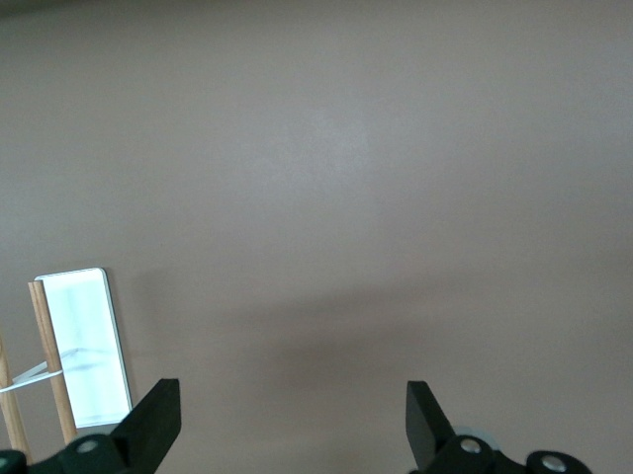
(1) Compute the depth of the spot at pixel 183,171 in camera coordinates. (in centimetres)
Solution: Judging by eye, the spot at pixel 183,171 is 54.6 cm from the camera.
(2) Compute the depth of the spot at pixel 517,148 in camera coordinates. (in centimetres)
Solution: Judging by eye, the spot at pixel 517,148 is 52.5 cm from the camera.
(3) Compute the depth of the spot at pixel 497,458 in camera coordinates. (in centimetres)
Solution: Judging by eye, the spot at pixel 497,458 is 10.0 cm from the camera.
